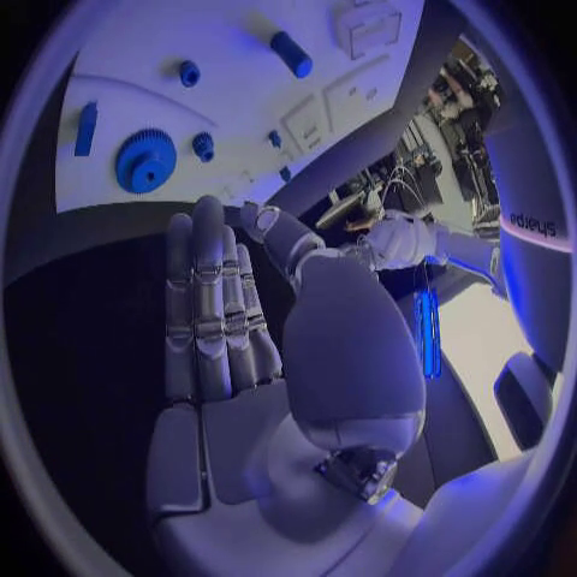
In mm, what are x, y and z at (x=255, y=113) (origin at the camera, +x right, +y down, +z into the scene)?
(-33, -158, 140)

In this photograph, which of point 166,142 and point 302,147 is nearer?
point 166,142

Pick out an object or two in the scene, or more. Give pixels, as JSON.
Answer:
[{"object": "gear", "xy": [144, 162]}]

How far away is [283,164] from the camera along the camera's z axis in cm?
27.4

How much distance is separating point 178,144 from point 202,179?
70mm

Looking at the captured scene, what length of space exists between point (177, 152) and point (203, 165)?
0.04 metres

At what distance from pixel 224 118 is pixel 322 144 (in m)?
0.21

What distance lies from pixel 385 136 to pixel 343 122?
0.885ft

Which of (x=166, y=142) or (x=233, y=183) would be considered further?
(x=233, y=183)

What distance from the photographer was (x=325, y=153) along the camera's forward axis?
31.3cm

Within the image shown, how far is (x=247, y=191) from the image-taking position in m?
0.29

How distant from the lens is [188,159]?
0.14 meters

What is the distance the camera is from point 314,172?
1.264ft

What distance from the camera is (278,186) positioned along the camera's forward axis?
35.1cm

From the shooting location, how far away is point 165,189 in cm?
15.4

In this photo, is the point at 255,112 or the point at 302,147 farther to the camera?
the point at 302,147

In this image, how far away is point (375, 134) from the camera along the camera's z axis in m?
0.32

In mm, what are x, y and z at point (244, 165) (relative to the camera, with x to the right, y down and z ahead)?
(-61, -151, 216)
